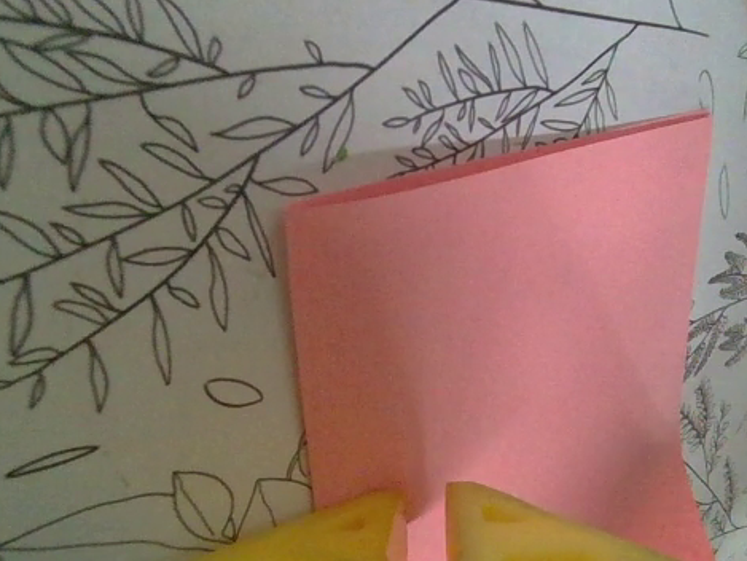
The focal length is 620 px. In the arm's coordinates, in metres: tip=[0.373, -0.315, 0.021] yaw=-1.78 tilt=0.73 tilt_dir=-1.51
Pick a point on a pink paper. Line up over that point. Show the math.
Pink paper: pixel (492, 309)
Where the gripper would land: (421, 513)
Offset right in the picture ~ 0.014 m
Offset up in the picture ~ 0.030 m
Picture right, in the arm's axes = (cos(yaw), sin(yaw)) = (cos(-1.78), sin(-1.78)) = (-0.208, -0.978)
Picture up, in the arm's axes = (-sin(yaw), cos(yaw)) = (0.978, -0.208)
Move = offset right * picture right + offset up * picture up = 0.014 * (-0.208, -0.978) + 0.030 * (0.978, -0.208) = (0.026, -0.020) m
Target = tip + move = (0.373, -0.315) + (0.026, -0.020) = (0.399, -0.335) m
Length of the move = sqrt(0.026**2 + (-0.020)**2) = 0.033 m
Lined up before moving (within 0.02 m)? 0.033 >= 0.02, so no
